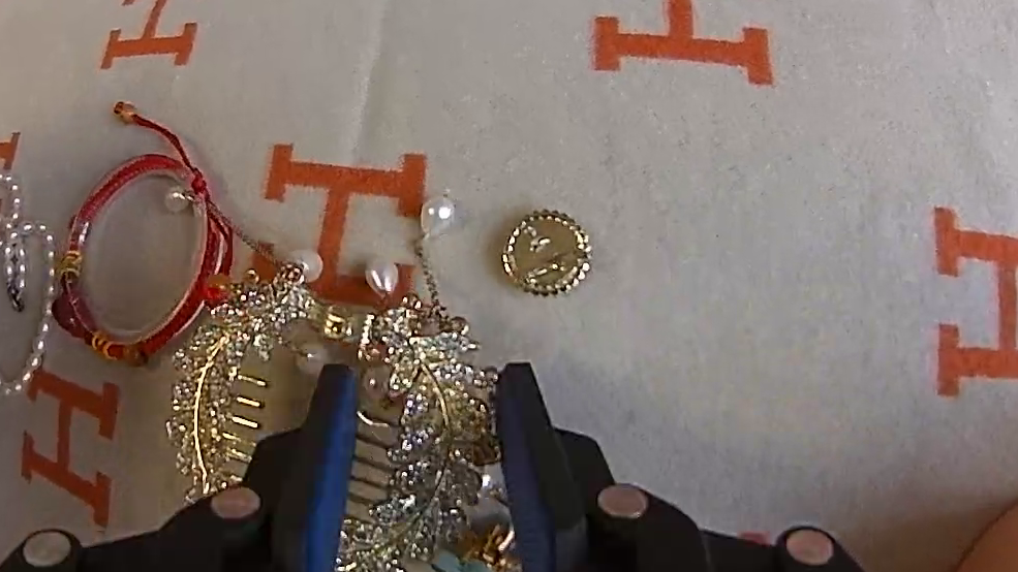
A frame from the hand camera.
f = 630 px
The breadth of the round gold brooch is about 2.0 centimeters.
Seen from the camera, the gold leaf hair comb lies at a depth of 12.5 centimeters.
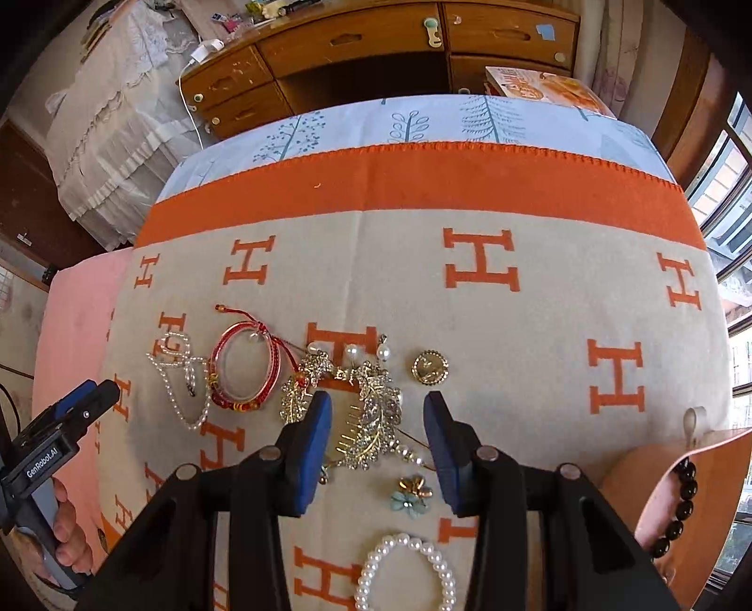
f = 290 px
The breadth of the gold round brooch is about 2.0 centimeters.
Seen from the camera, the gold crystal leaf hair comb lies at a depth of 15.0 centimeters.
